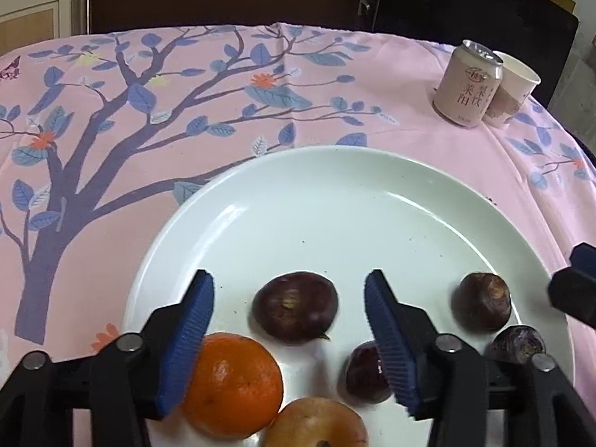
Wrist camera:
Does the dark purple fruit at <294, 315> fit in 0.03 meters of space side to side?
No
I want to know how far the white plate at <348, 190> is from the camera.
22.8 centimeters
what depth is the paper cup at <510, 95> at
33.4 centimeters
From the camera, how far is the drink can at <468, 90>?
32.3 centimeters
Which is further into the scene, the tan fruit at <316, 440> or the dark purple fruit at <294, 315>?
The dark purple fruit
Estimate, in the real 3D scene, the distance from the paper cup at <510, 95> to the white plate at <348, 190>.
27.9 centimeters
